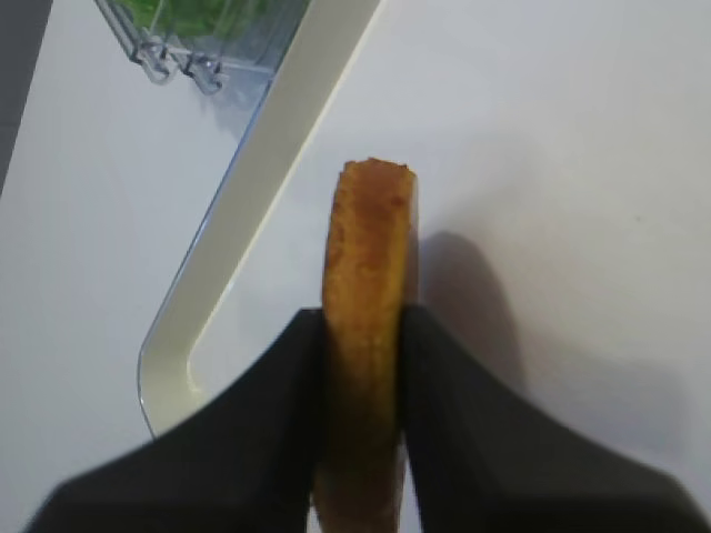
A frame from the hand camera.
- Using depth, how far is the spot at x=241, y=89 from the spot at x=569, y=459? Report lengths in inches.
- Roughly 10.2in
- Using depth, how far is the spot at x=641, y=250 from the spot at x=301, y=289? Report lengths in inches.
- Roughly 5.6in
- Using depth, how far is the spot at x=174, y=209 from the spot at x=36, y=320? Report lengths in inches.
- Roughly 10.1in
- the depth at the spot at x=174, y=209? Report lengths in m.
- Roughly 0.330m
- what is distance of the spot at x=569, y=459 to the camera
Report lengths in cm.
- Roughly 6.2cm
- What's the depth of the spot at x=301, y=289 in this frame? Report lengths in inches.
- Roughly 9.7in
